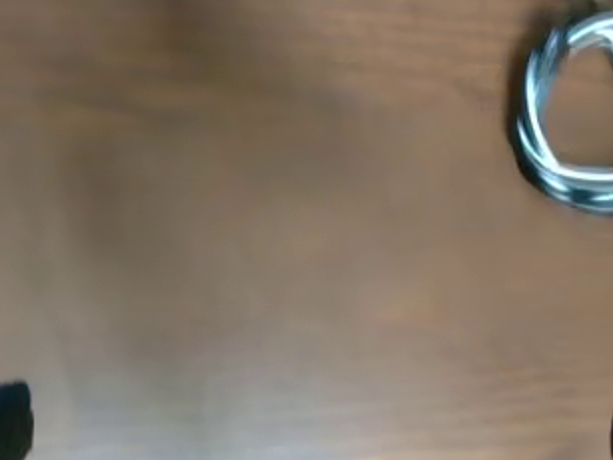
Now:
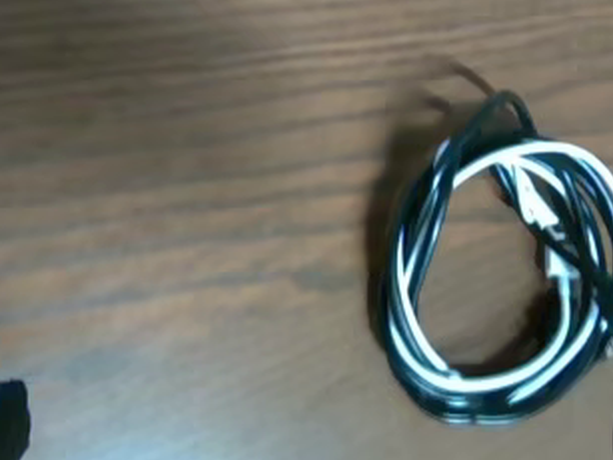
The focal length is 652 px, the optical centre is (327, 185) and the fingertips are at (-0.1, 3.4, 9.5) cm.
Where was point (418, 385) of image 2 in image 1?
[536, 167]
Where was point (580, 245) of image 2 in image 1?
out of view
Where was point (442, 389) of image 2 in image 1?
[553, 172]
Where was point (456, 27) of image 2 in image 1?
out of view
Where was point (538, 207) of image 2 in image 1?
out of view
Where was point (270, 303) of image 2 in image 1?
[438, 94]
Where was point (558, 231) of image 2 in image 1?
out of view
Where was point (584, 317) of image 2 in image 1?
out of view
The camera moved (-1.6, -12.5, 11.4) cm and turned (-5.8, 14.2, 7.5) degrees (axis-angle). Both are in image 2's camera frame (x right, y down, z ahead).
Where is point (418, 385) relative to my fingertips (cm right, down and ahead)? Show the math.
Same point in image 1: (536, 167)
Lens distortion: small
With the camera's turn undone = (536, 167) rotated by (5.8, -14.2, -7.5) degrees = (361, 87)
Parallax in y = 87 - 385 = -298 px
Pixels from centre = 87 - 185 = -98 px
Depth = (focal length * move down - pixels from centre * move ahead) / parallax = (652 * (-12.5) - (-98) * 11.4) / (-298) = (-8150 - (-1117.2)) / (-298) = -7032.8 / (-298) = 23.6 cm
Right of the camera = (x - centre x) * depth / focal length = (418 - 327) * 23.6 / 652 = 3.3 cm
Down from the camera = (y - centre y) * depth / focal length = (385 - 185) * 23.6 / 652 = 7.2 cm
From the fingertips = (right, down, depth) - fingertips = (3.3, 7.2, 23.6) - (-0.1, 3.4, 9.5) = (3.4, 3.8, 14.1) cm
Between the fingers? no
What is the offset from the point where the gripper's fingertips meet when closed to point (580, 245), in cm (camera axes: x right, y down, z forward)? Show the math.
Same point in image 1: out of view, so can't triangulate
Depth by eye ≈ 26.9 cm
Right of the camera = (x - centre x) * depth / focal length = (580 - 327) * 26.9 / 652 = 10.4 cm
Down from the camera = (y - centre y) * depth / focal length = (245 - 185) * 26.9 / 652 = 2.5 cm
From the fingertips = (right, down, depth) - fingertips = (10.4, 2.5, 26.9) - (-0.1, 3.4, 9.5) = (10.5, -0.9, 17.4) cm
Between the fingers? no
